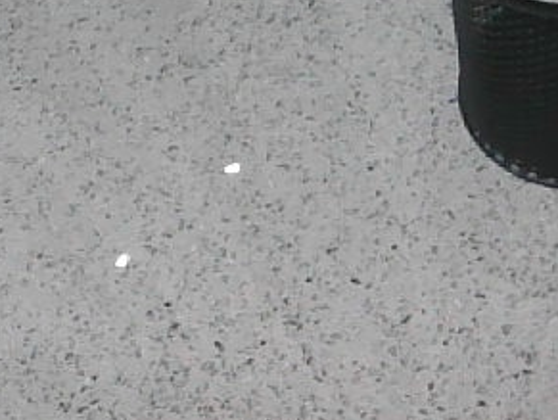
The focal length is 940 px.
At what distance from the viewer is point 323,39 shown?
13.92 inches

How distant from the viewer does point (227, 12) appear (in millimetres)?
370

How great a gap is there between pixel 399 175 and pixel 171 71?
10.1 centimetres

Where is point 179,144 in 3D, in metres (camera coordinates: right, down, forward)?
(-0.036, -0.023, 0.346)

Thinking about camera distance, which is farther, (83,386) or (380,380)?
(83,386)

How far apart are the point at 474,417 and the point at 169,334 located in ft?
0.340

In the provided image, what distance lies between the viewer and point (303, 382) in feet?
0.959

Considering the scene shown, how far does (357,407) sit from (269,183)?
0.088 metres

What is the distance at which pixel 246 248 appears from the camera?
320 millimetres

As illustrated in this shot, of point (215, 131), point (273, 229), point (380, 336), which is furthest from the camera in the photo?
point (215, 131)

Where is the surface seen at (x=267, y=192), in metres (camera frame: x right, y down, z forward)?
(-0.004, -0.006, 0.328)

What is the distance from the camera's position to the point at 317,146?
13.07 inches

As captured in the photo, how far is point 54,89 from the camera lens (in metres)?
0.372

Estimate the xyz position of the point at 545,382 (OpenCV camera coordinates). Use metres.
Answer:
(0.080, 0.052, 0.273)

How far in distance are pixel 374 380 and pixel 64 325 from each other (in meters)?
0.109

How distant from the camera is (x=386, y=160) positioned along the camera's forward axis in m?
0.323

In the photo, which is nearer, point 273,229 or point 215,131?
point 273,229

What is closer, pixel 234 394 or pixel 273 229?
pixel 234 394

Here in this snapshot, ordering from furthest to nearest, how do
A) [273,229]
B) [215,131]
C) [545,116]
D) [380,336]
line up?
[215,131]
[273,229]
[380,336]
[545,116]

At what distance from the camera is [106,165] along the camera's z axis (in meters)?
0.349

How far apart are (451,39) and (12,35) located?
0.175 meters

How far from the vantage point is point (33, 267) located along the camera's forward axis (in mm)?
336

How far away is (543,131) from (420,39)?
0.263 feet
